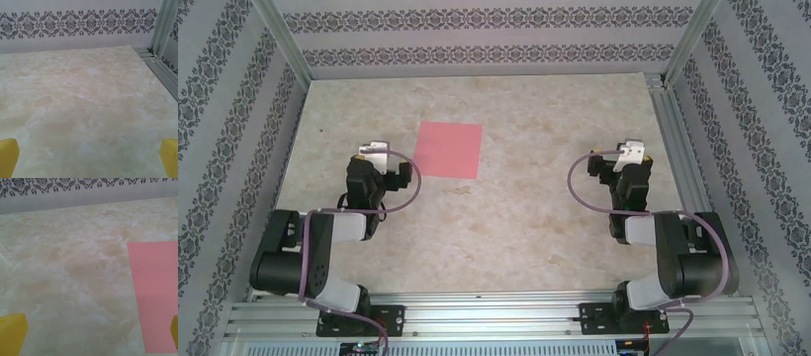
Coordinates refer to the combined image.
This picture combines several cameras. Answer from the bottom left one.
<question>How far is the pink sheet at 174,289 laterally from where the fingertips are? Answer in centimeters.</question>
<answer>Roughly 10.8 centimeters right.</answer>
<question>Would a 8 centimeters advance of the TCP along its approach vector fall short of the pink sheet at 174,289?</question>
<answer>yes</answer>
